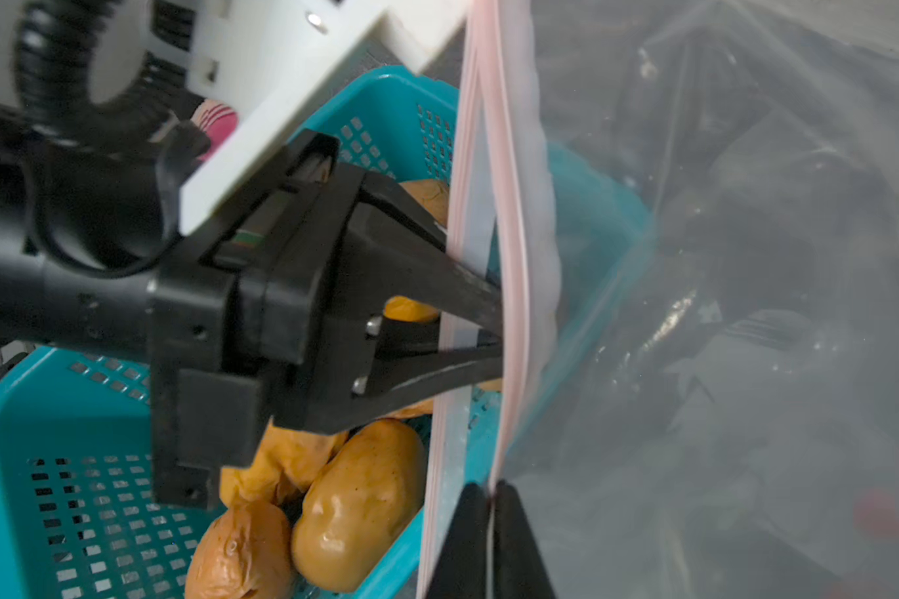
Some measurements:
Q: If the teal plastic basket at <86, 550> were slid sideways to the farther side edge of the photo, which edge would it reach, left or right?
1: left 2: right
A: 2
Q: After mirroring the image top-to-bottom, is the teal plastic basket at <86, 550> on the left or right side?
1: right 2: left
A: 2
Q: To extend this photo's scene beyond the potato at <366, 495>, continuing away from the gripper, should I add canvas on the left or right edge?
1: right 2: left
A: 2
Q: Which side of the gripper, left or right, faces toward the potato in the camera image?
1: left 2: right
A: 1
